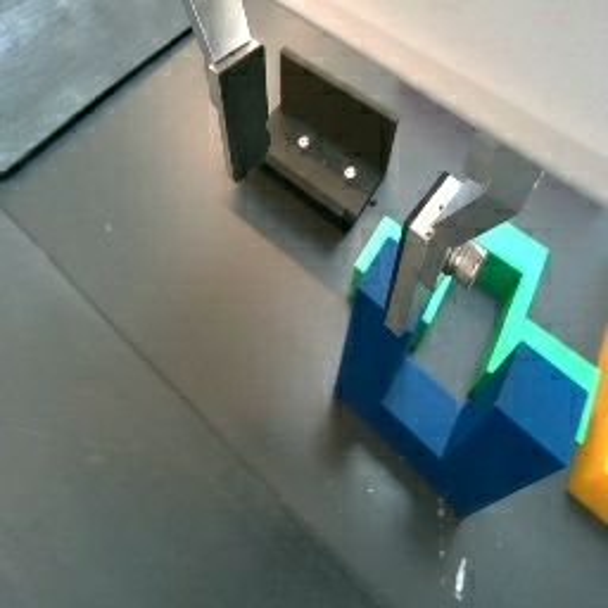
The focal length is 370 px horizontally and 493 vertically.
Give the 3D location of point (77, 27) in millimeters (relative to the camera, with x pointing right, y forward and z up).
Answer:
(-214, 356, 202)

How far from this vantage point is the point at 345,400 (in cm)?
25.1

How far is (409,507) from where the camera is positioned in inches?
9.02

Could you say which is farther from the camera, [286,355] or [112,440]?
[286,355]

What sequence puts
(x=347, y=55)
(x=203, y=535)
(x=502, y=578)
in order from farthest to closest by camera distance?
(x=347, y=55) > (x=502, y=578) > (x=203, y=535)

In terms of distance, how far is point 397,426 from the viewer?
0.726 ft

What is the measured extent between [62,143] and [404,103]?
339 mm

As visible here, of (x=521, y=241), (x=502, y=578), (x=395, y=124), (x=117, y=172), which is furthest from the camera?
(x=117, y=172)

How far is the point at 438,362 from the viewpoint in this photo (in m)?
0.269

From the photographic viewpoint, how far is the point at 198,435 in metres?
0.225

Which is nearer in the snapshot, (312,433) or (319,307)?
(312,433)

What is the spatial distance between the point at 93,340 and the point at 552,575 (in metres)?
0.302

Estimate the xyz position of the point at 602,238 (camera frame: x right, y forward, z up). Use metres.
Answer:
(0.265, 0.319, 0.042)

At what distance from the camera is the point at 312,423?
0.249 m

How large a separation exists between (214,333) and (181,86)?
0.743 ft

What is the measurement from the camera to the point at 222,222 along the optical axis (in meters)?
0.315

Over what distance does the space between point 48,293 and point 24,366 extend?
0.220 feet

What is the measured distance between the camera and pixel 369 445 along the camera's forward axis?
0.799 ft

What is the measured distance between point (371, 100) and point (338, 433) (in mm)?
205

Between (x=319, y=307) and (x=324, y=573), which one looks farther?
(x=319, y=307)

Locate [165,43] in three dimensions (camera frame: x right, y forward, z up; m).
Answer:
(-0.146, 0.405, 0.215)

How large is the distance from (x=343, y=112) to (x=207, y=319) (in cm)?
17.9

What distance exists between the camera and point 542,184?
345 mm
